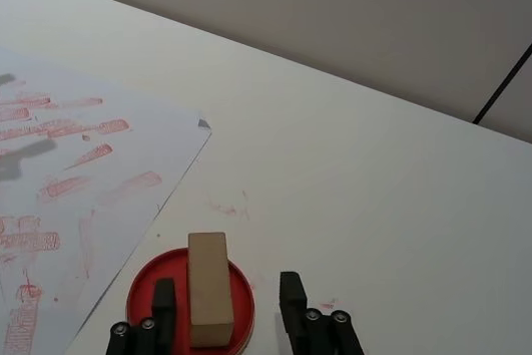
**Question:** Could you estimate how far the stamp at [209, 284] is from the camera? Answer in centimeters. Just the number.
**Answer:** 17.7

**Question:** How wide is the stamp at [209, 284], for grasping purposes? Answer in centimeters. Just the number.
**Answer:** 1.8

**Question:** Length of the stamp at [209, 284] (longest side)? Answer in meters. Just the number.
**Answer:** 0.053

